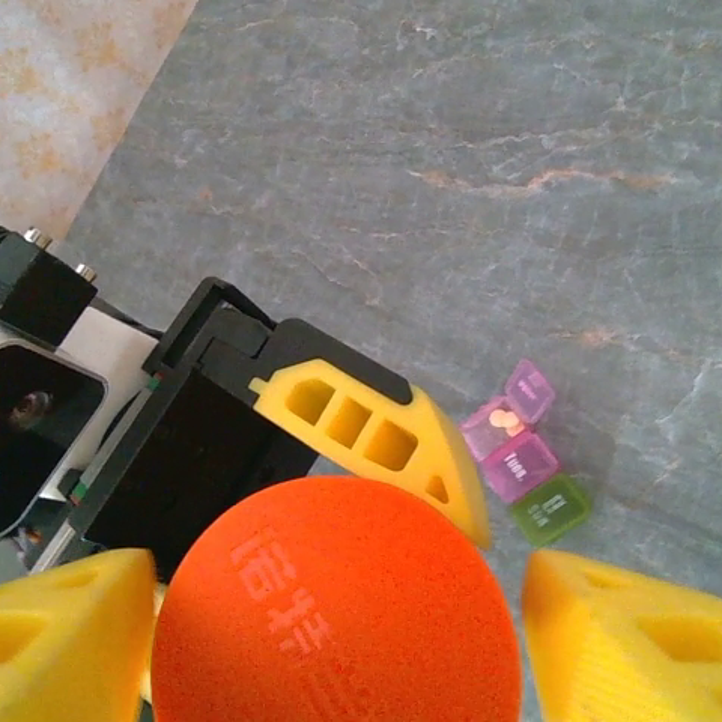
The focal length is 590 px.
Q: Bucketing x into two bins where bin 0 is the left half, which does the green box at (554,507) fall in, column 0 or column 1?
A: column 1
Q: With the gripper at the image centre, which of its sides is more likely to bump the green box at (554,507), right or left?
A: right
